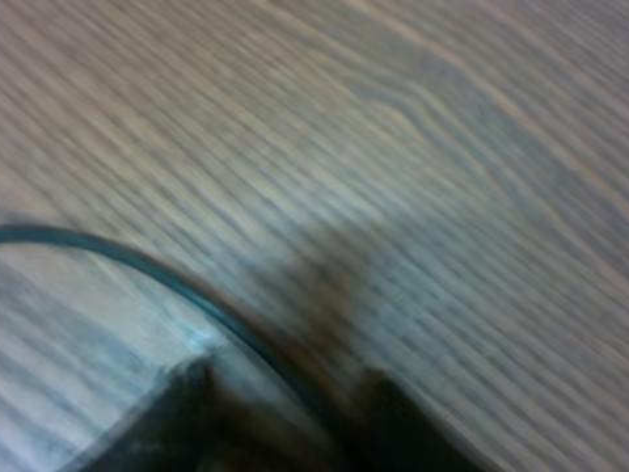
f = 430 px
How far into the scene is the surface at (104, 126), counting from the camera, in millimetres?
112 mm from the camera.
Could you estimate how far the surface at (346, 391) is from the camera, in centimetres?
About 10.2 cm.
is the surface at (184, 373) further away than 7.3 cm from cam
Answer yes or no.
yes
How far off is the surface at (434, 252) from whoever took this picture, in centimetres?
I'd estimate 10.8 cm.
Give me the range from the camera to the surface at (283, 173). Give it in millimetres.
Its depth is about 111 mm.
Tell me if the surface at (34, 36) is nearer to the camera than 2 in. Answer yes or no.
no
